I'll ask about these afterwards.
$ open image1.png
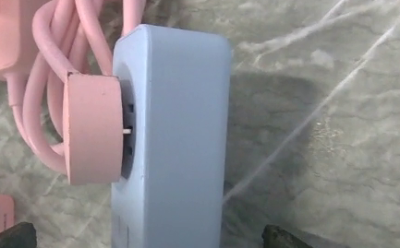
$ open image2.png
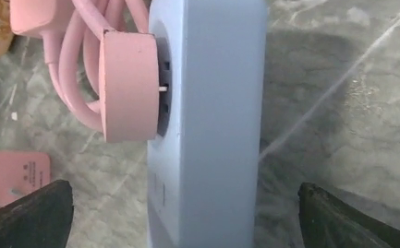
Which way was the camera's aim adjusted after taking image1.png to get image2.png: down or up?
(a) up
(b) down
(b)

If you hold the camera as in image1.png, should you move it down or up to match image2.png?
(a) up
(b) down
(b)

